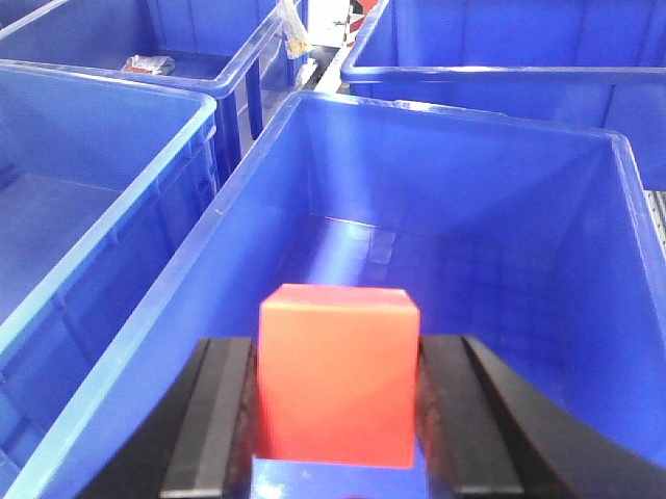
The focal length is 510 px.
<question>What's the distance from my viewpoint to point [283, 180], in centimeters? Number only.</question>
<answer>55.9</answer>
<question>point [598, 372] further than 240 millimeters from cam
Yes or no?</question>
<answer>yes</answer>
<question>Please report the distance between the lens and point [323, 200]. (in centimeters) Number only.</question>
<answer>66.5</answer>
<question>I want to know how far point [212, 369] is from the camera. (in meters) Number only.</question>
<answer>0.102</answer>
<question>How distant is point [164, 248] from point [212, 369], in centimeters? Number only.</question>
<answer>43.1</answer>
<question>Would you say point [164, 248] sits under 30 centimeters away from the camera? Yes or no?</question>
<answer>no</answer>
